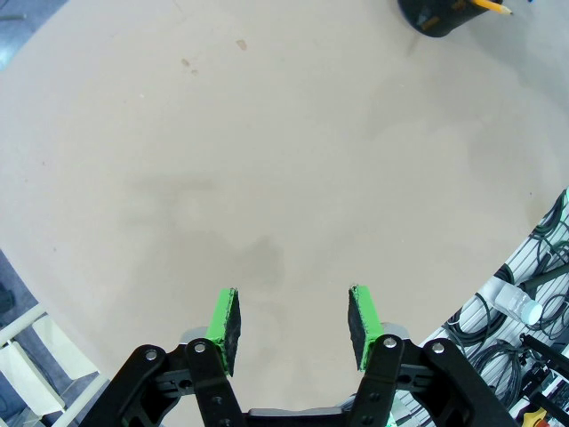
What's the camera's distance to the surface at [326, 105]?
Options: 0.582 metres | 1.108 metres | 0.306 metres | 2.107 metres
0.306 metres
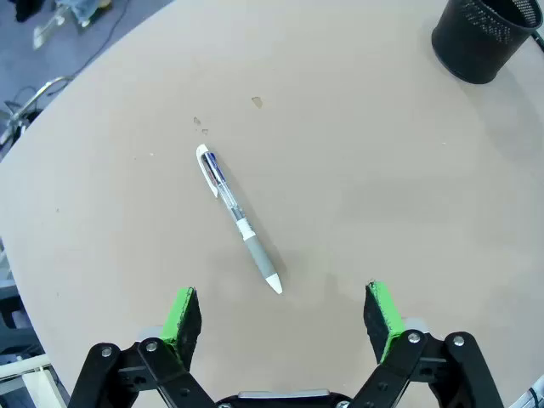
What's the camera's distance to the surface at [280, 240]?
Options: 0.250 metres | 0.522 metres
0.250 metres
